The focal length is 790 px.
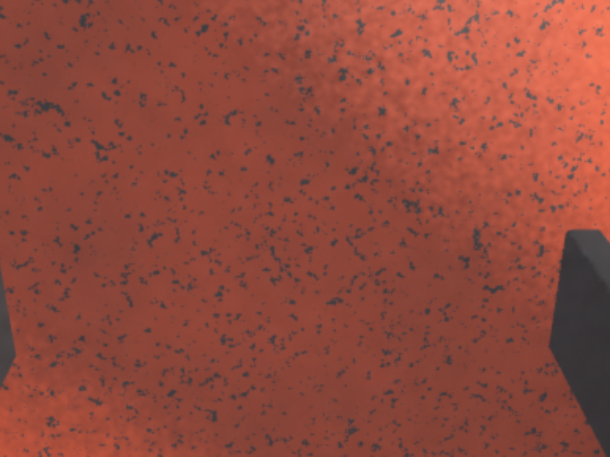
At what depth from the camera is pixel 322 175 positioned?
36.6 cm

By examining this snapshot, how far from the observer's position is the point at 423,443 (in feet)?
1.456

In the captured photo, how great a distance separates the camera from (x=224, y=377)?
0.413 m

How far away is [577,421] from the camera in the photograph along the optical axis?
0.446m

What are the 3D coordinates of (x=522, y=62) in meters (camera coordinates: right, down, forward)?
(0.098, -0.075, 0.350)

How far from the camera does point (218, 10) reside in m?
0.327

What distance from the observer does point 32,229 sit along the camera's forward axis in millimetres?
366

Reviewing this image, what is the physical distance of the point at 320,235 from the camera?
0.381 m

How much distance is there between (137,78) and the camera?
13.30 inches

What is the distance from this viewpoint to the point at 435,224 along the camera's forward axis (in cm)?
38.3
